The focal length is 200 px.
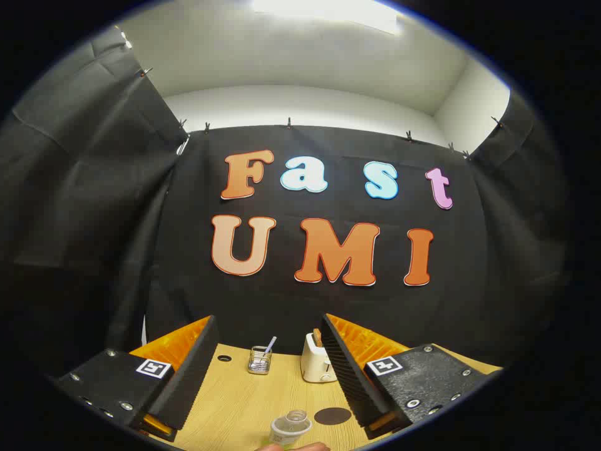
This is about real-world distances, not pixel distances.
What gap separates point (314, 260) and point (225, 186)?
605 millimetres

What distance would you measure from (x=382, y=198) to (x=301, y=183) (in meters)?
0.408

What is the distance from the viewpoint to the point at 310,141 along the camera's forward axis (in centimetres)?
110.4

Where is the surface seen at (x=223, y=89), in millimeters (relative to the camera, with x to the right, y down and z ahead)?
(-831, -1902, 1805)

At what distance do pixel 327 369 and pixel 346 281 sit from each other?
1.363 feet

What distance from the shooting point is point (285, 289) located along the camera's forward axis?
31.16 inches

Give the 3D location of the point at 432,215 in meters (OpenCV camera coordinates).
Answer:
(0.712, -0.070, 0.930)

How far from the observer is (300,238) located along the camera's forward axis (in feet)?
2.825

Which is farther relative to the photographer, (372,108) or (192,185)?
(372,108)

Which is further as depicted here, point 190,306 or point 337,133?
point 337,133

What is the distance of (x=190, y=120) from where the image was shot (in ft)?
5.026

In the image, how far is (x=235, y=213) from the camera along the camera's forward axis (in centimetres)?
91.7

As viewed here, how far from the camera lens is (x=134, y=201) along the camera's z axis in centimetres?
72.4

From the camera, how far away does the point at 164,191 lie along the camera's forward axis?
96.0cm

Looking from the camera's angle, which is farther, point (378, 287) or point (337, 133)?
point (337, 133)

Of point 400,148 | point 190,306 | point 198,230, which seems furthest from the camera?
point 400,148

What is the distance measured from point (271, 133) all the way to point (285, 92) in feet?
3.806

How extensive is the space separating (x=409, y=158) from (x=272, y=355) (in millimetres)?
1388

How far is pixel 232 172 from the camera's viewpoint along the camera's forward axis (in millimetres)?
1012

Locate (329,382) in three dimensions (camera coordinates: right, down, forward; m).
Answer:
(0.121, 0.564, 0.461)

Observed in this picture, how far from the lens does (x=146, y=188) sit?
81.0 centimetres

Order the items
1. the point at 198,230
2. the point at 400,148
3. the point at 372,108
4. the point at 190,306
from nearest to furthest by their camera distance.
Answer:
the point at 190,306
the point at 198,230
the point at 400,148
the point at 372,108

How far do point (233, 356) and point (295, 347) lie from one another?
0.256 metres
